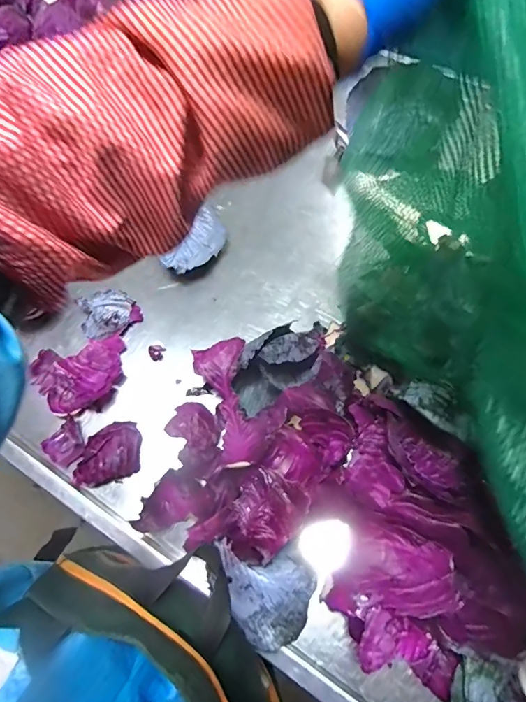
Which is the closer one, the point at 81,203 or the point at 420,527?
the point at 81,203

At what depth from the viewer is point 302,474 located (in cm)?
53.6

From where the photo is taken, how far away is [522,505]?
284 mm

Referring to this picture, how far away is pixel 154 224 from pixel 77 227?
0.045 metres

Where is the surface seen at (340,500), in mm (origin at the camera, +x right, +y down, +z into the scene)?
(100, 194, 527)

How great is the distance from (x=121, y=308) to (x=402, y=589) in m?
0.577

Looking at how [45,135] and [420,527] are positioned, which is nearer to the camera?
[45,135]

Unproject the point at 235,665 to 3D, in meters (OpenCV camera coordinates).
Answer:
(-0.025, 0.285, 0.365)

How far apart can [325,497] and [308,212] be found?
53.3 cm

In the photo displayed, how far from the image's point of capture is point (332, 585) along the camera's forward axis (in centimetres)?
50.6

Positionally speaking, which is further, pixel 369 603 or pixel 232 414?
pixel 232 414

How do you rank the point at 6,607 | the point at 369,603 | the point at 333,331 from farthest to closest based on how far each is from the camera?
the point at 333,331, the point at 369,603, the point at 6,607

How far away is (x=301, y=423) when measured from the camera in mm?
569

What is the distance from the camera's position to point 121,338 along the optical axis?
67.9 cm

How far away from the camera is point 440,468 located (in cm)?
52.7

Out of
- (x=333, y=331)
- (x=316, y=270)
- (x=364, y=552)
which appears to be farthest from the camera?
(x=316, y=270)

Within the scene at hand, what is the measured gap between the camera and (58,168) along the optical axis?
0.201 meters

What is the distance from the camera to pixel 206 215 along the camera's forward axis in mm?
768

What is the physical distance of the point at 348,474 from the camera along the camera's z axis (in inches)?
20.78

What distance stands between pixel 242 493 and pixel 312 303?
34.1 centimetres

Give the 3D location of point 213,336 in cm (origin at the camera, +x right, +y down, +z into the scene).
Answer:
(-8.2, -2.3, 67.7)

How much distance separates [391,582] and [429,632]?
6.2 centimetres

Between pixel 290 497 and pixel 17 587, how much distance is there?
33.2 centimetres
